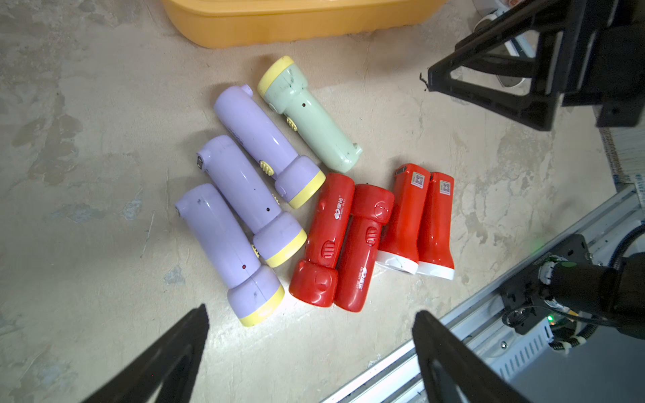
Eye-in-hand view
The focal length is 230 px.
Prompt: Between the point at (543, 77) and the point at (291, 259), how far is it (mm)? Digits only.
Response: 229

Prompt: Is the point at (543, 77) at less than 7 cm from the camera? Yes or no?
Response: no

